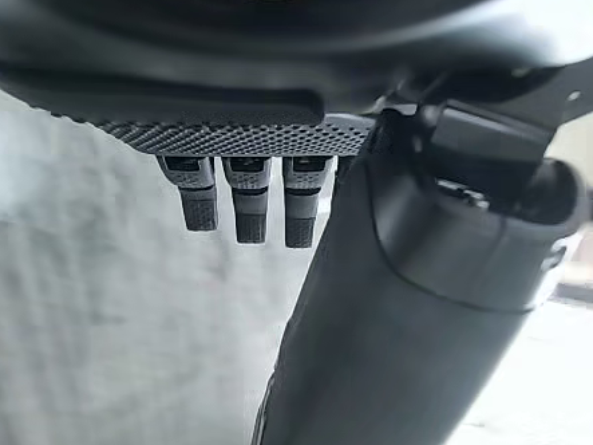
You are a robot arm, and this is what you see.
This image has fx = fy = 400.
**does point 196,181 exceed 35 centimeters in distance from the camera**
nope

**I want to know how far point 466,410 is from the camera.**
7.0 centimeters

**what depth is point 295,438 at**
7.6 centimeters

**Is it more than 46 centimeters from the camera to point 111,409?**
yep

